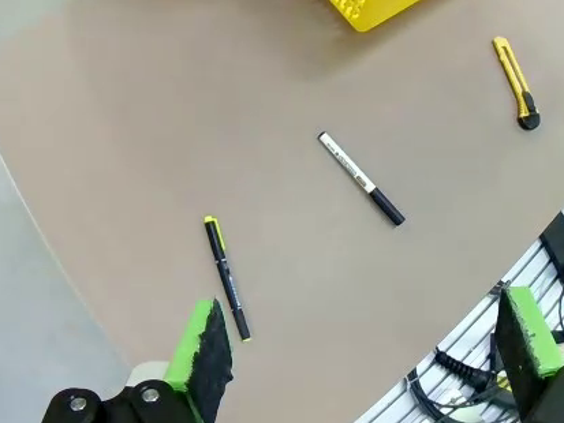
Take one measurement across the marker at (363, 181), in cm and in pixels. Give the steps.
Actual span ≈ 13.6 cm
Edges: (321, 133), (401, 223)
Apparent span = sqrt((401 - 321)^2 + (223 - 133)^2) = 120 px
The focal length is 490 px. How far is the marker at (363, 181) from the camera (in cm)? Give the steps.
Distance = focal length * actual span / apparent span = 490 * 13.6 / 120 = 55.5 cm
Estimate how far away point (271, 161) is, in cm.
54.2
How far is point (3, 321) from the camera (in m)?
1.09
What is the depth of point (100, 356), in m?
1.15
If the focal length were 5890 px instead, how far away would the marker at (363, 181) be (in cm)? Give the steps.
Distance = focal length * actual span / apparent span = 5890 * 13.6 / 120 = 667.5 cm
